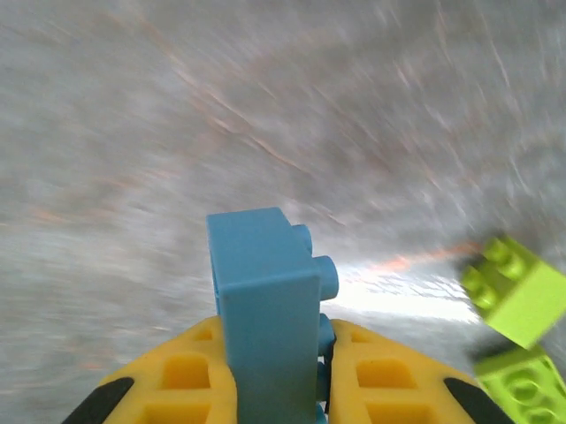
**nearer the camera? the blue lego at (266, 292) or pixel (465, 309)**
the blue lego at (266, 292)

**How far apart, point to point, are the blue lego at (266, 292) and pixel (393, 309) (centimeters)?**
roughly 13.0cm

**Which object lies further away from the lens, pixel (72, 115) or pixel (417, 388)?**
pixel (72, 115)

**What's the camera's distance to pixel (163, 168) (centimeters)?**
roughly 18.0cm

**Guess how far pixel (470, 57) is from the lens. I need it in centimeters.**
roughly 14.1cm

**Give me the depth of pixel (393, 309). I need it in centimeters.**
roughly 17.3cm

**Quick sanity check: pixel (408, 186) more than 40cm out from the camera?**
no

